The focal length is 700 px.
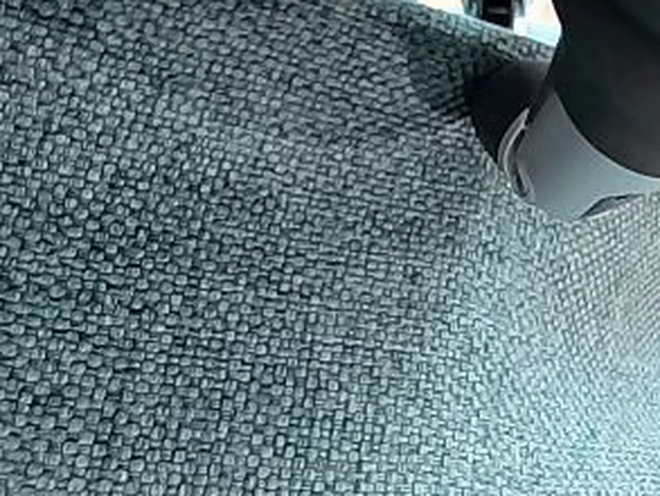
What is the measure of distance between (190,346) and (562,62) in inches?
2.31

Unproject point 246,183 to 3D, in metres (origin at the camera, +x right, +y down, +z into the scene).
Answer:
(-0.011, -0.009, 0.099)

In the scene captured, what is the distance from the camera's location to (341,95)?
10.3cm

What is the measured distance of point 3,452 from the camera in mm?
90

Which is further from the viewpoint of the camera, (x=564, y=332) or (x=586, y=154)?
(x=564, y=332)

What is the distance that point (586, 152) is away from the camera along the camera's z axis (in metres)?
0.081

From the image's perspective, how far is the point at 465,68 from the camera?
0.107 meters

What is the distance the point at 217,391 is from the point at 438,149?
4.7 cm

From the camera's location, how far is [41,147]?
92 mm

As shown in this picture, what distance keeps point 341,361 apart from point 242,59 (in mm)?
44

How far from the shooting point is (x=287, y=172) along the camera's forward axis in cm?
10.1

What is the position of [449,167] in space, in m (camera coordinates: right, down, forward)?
(0.019, -0.013, 0.108)

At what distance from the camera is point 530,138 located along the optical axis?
93 mm

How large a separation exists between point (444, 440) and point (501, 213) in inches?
1.43

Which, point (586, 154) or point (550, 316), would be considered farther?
point (550, 316)

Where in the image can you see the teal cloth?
(269,355)

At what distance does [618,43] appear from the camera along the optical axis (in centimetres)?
6.1
